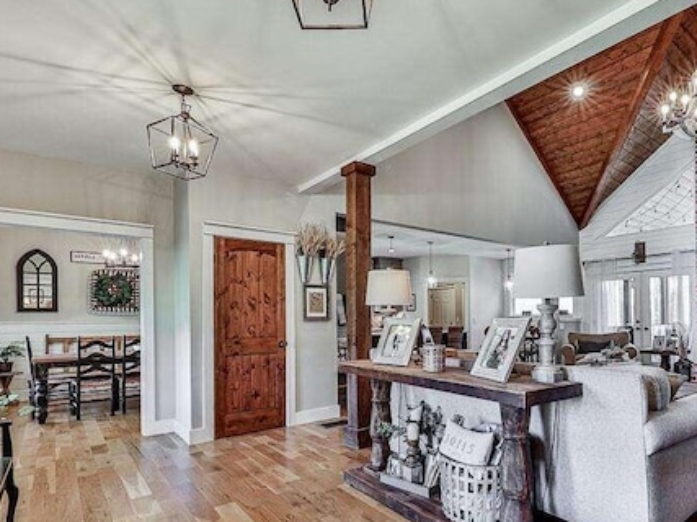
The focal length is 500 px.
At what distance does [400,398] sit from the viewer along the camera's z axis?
143 inches

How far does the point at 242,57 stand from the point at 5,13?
3.56 feet

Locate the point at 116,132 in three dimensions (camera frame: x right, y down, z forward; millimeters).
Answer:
(-1808, -1003, 3853)

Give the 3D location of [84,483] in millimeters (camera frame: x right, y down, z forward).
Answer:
(-1870, 1569, 3602)

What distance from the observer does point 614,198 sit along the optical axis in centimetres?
876

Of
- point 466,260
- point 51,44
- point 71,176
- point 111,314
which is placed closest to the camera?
point 51,44

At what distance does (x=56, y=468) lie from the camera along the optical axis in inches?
154

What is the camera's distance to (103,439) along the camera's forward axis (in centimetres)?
477

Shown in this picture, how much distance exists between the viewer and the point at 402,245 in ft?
29.6

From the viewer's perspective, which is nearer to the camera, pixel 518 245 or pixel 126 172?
pixel 126 172

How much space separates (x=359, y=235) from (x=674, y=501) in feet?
9.08

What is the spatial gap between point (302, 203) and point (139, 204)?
65.9 inches

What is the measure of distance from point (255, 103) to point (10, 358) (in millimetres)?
5963

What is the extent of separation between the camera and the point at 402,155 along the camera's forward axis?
608 centimetres

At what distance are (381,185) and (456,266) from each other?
543 cm

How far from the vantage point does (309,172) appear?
193 inches

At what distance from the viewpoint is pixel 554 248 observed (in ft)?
8.55

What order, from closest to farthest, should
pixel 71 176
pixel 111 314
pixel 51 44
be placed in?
pixel 51 44, pixel 71 176, pixel 111 314

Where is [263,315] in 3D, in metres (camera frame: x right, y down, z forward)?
(-0.87, 0.55, 5.17)

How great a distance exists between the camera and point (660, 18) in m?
2.26

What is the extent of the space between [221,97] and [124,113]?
773mm

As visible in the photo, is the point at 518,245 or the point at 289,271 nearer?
the point at 289,271
